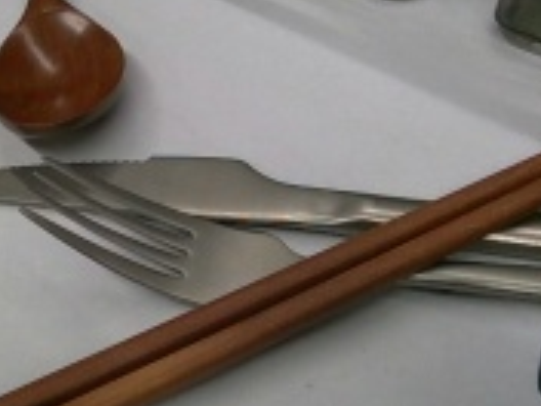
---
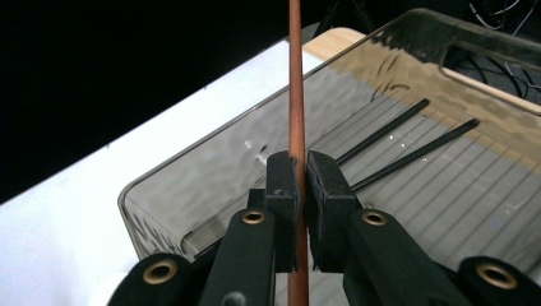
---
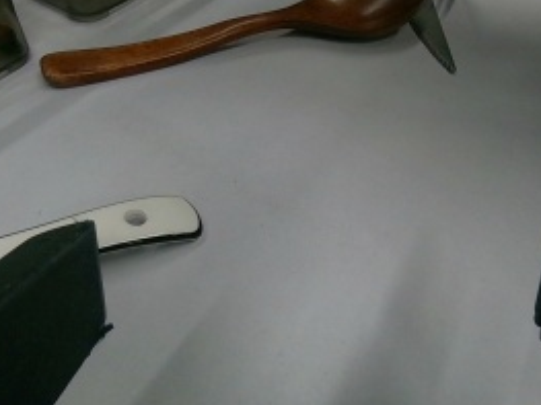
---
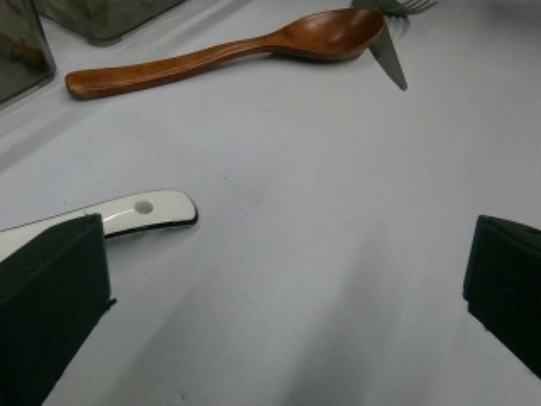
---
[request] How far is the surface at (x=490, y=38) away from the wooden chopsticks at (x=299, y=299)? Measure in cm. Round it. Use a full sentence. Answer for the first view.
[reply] A straight line from the surface at (x=490, y=38) to the wooden chopsticks at (x=299, y=299) would be 11 centimetres long.
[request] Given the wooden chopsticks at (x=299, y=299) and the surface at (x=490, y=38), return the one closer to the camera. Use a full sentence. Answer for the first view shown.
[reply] In the depth comparison of the wooden chopsticks at (x=299, y=299) and the surface at (x=490, y=38), the closer one is the wooden chopsticks at (x=299, y=299).
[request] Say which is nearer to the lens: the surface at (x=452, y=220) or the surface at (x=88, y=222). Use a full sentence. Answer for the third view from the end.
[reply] When the surface at (x=452, y=220) and the surface at (x=88, y=222) are compared by distance to the camera, the closer is the surface at (x=452, y=220).
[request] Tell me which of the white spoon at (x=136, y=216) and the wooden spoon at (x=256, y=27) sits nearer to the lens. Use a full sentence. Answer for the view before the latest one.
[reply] Comparing how far the white spoon at (x=136, y=216) and the wooden spoon at (x=256, y=27) are from the camera, the nearer is the white spoon.
